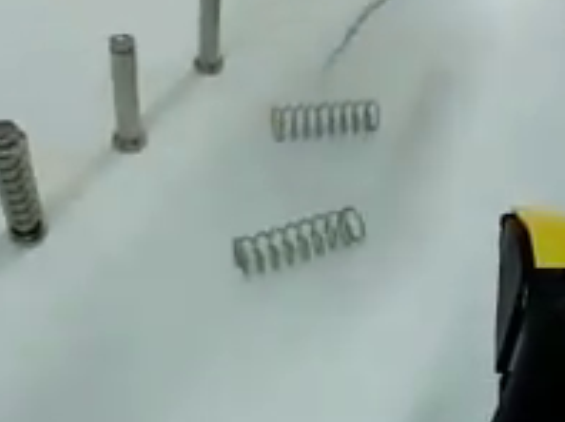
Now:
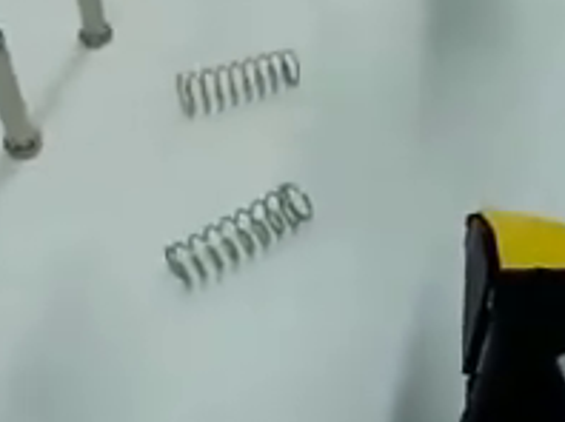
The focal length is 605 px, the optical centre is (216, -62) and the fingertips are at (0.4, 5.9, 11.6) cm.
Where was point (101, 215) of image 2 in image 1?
[186, 208]
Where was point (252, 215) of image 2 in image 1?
[313, 226]
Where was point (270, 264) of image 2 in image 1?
[322, 272]
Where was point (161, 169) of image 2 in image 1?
[244, 181]
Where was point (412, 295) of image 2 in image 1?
[445, 316]
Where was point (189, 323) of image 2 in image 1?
[247, 312]
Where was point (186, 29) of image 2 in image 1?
[287, 71]
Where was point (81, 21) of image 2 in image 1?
[198, 49]
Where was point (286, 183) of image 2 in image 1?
[348, 207]
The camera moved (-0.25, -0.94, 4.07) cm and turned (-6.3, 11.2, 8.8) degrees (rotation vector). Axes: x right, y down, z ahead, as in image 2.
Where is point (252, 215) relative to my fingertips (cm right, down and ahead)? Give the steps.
Match in image 1: (313, 226)
Lens distortion: too large to triangulate
Depth: about 19.2 cm
Right of the camera: about 1.2 cm
Down from the camera: about 9.5 cm
Offset = (right, down, depth) - fingertips = (1.2, 9.5, 19.2) - (0.4, 5.9, 11.6) = (0.8, 3.6, 7.6) cm
Would the fingertips close on that exact spot? no
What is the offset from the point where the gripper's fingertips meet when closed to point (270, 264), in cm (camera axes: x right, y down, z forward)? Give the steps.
Match in image 1: (322, 272)
Lens distortion: significant, but it mostly cancels in the depth
Corrected for the turn = (322, 272) rotated by (6.3, -11.2, -8.8) degrees = (242, 174)
Disparity in y = 174 - 264 = -90 px
Pixels from centre = 174 - (-62) = 236 px
Depth = (focal length * move down - pixels from centre * move ahead) / disparity = (605 * (-0.94) - 236 * 4.07) / (-90) = (-568.7 - 960.52) / (-90) = -1529.22 / (-90) = 17.0 cm
Right of the camera: about 1.7 cm
Down from the camera: about 10.2 cm
Offset = (right, down, depth) - fingertips = (1.7, 10.2, 17.0) - (0.4, 5.9, 11.6) = (1.3, 4.3, 5.4) cm
Would the fingertips close on that exact spot? no
